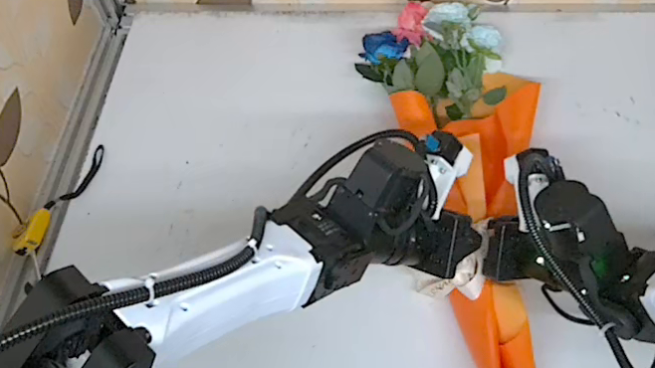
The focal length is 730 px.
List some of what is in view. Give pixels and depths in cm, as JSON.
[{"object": "yellow tape measure", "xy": [35, 232], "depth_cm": 99.1}]
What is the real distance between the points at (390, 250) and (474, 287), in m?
0.156
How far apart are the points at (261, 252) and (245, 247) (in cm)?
2.3
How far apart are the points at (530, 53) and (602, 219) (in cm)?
52.1
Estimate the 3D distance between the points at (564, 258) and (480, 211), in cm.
20.6
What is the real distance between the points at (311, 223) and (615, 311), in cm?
29.4
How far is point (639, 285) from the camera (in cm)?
66.8
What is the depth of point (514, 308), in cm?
80.5
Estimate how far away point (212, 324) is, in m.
0.520
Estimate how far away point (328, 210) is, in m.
0.687
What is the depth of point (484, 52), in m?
1.125
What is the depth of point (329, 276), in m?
0.623
